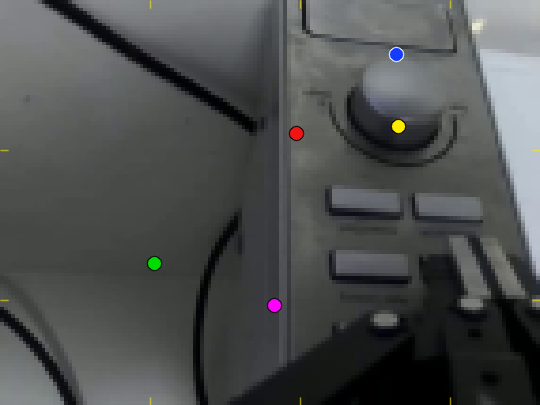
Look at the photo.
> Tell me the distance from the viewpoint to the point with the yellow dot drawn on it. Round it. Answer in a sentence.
Relative to the camera, the point with the yellow dot drawn on it sits at a depth of 19 cm.
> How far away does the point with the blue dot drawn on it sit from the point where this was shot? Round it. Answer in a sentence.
The camera depth at the point with the blue dot drawn on it is 22 cm.
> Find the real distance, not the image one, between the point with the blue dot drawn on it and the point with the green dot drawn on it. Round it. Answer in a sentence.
The estimated distance from the point with the green dot drawn on it to the point with the blue dot drawn on it is 31 cm.
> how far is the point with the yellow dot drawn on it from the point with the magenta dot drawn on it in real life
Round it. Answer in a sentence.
The actual distance between the point with the magenta dot drawn on it and the point with the yellow dot drawn on it is close to 7 cm.
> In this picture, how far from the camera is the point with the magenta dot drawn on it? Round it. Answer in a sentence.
The camera is separated from the point with the magenta dot drawn on it by 17 cm.
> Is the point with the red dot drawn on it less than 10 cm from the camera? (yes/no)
No.
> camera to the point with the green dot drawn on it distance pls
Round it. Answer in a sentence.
The estimated depth of the point with the green dot drawn on it from the camera is 48 cm.
